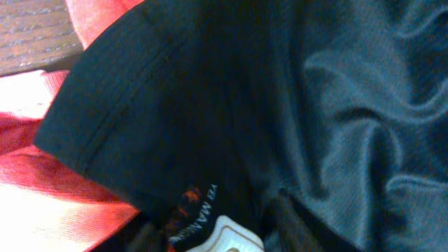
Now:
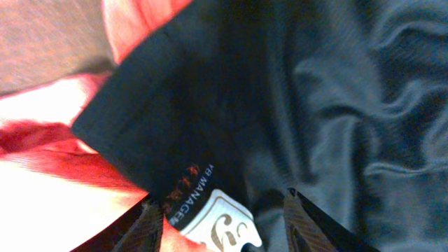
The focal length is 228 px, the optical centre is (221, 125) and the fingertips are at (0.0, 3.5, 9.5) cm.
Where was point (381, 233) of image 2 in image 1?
out of view
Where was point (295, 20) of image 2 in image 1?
[306, 3]
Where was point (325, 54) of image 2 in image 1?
[342, 45]
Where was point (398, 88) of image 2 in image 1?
[432, 86]
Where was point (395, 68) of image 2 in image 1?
[429, 61]
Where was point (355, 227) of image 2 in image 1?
[371, 247]
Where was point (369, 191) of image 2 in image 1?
[391, 209]
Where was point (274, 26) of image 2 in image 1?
[281, 9]
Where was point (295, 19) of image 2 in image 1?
[307, 2]
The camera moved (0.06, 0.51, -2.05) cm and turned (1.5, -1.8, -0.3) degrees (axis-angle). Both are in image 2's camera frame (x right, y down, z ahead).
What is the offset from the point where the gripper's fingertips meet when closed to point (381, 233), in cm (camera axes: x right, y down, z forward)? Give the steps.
Match in image 1: out of view, so can't triangulate
Estimated depth ≈ 11.3 cm
Right of the camera ≈ 8.0 cm
Down from the camera ≈ 5.5 cm
Offset = (right, down, depth) − fingertips = (8.0, 5.5, 11.3) − (0.0, 3.5, 9.5) = (8.0, 2.0, 1.8) cm
Would the fingertips close on that exact spot? no
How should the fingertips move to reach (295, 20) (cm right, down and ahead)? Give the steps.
Match in image 1: (306, 3)
Lens distortion: small
Without the rotation = (306, 3) rotated by (-1.5, 1.8, 0.3) degrees = (314, 10)
Disparity in x = 314 − 295 = 19 px
Pixels from centre = 314 − 221 = 93 px
Depth = (focal length × move right − pixels from centre × move ahead) / disparity = (228 × 0.06 − 93 × (-2.05)) / 19 = (13.68 − (-190.65)) / 19 = 204.33 / 19 = 10.8 cm
Right of the camera = (x − centre x) × depth / focal length = (295 − 221) × 10.8 / 228 = 3.5 cm
Down from the camera = (y − centre y) × depth / focal length = (20 − 125) × 10.8 / 228 = -5.0 cm
Offset = (right, down, depth) − fingertips = (3.5, -5.0, 10.8) − (0.0, 3.5, 9.5) = (3.5, -8.5, 1.3) cm
Would the fingertips close on that exact spot? no
